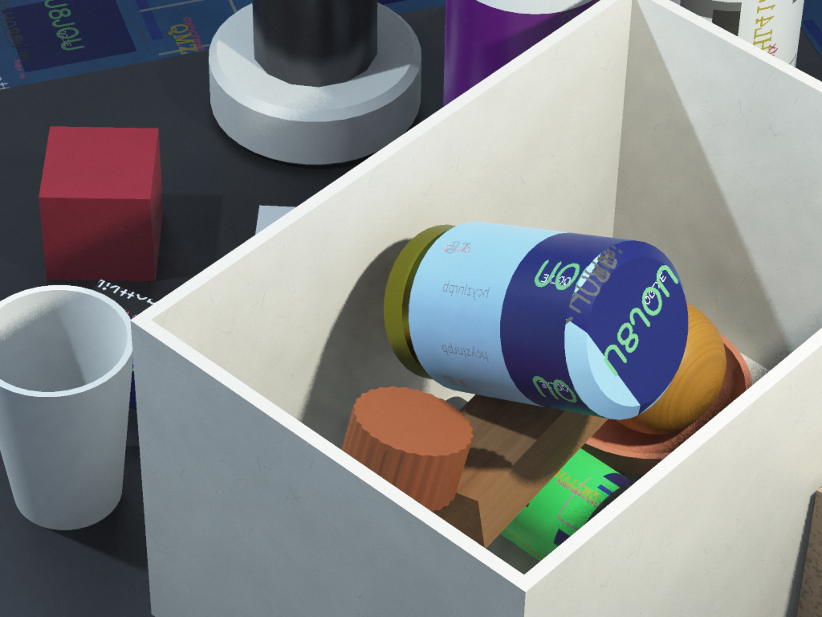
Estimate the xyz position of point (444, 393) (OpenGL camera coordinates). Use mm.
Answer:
(15, -38, -1309)

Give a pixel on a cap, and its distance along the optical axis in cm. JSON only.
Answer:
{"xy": [410, 442], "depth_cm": 112.6}

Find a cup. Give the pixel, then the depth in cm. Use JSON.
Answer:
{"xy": [69, 427], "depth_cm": 120.1}

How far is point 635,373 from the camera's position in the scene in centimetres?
112.9

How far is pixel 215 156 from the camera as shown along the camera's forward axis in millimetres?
1439

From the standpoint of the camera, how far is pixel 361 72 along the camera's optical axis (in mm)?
1432

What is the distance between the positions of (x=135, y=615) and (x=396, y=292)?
179 millimetres

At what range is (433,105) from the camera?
147.0cm

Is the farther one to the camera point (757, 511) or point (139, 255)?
point (139, 255)

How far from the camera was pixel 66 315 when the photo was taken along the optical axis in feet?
4.067

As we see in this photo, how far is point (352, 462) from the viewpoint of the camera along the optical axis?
105.1 cm

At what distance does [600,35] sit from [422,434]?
223 millimetres

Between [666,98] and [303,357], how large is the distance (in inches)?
8.29

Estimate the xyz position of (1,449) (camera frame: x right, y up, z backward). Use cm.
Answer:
(-17.5, -6.0, -123.6)

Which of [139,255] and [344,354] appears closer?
[344,354]

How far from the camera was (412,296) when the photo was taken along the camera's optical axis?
1.170 meters

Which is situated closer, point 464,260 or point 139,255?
point 464,260

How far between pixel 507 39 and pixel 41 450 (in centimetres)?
27.9

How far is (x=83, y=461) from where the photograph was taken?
1.221 meters
